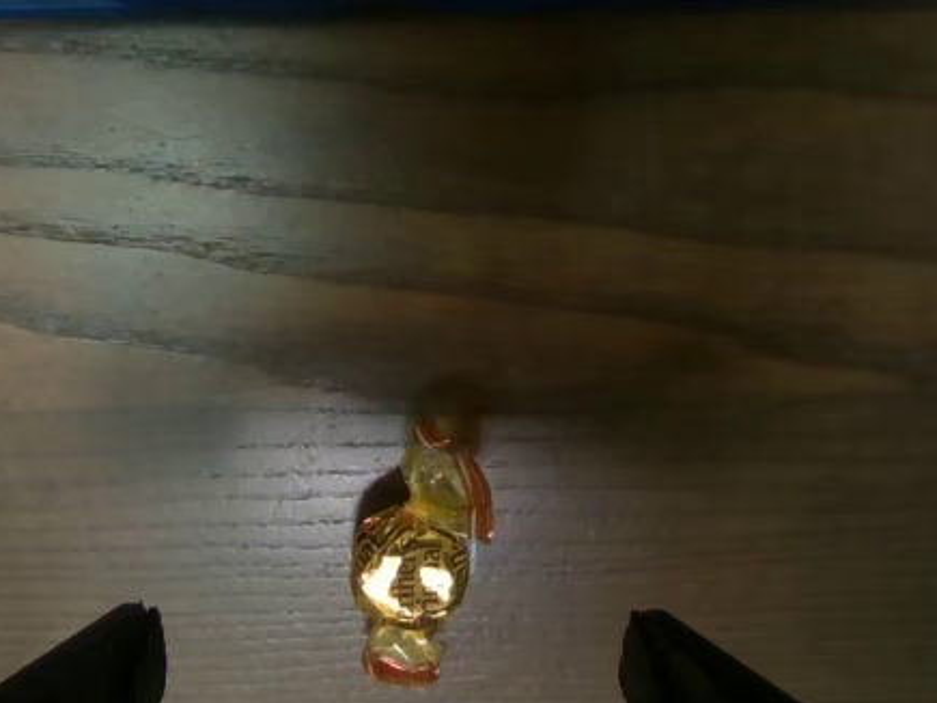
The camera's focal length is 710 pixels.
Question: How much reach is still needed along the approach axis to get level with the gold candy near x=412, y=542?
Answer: Around 2.7 centimetres forward.

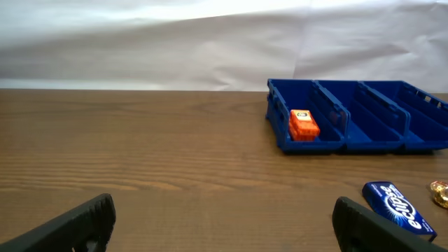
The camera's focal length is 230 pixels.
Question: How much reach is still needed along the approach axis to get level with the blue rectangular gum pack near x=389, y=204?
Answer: Around 14.6 centimetres forward.

